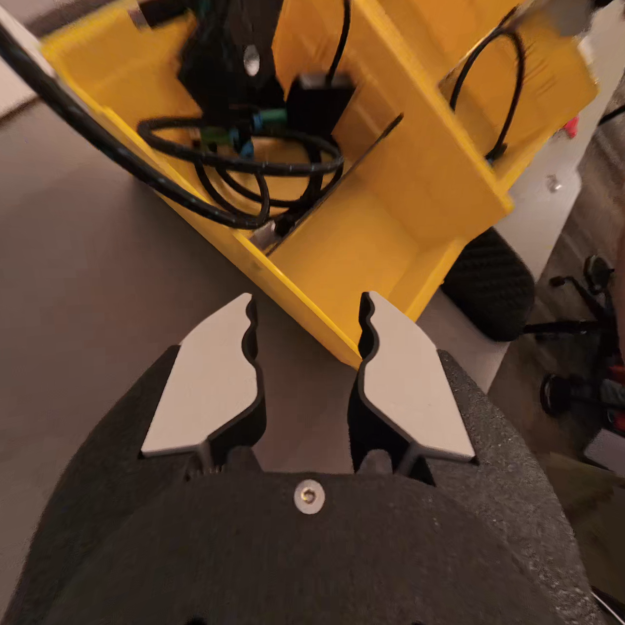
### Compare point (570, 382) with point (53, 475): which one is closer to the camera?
Point (53, 475).

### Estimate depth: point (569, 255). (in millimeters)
1710 mm.

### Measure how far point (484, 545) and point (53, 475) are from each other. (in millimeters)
276 mm.

